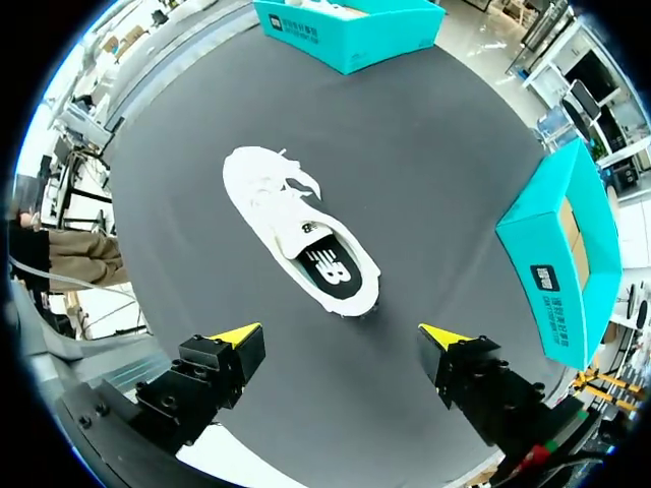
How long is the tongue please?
4.7cm
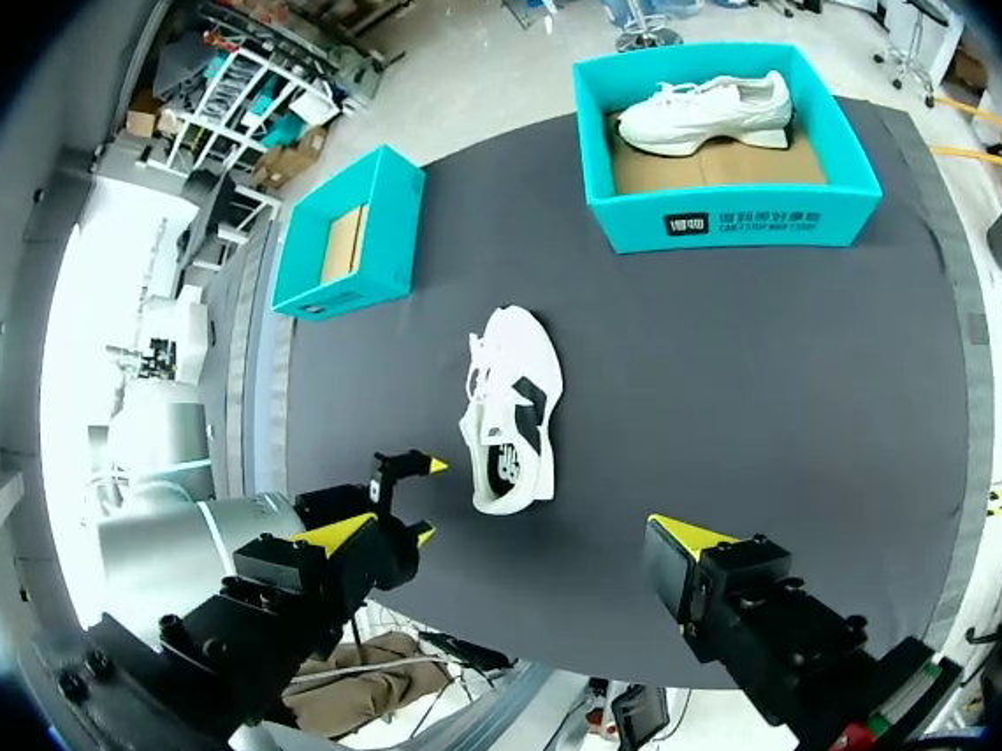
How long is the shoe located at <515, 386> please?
28.8cm
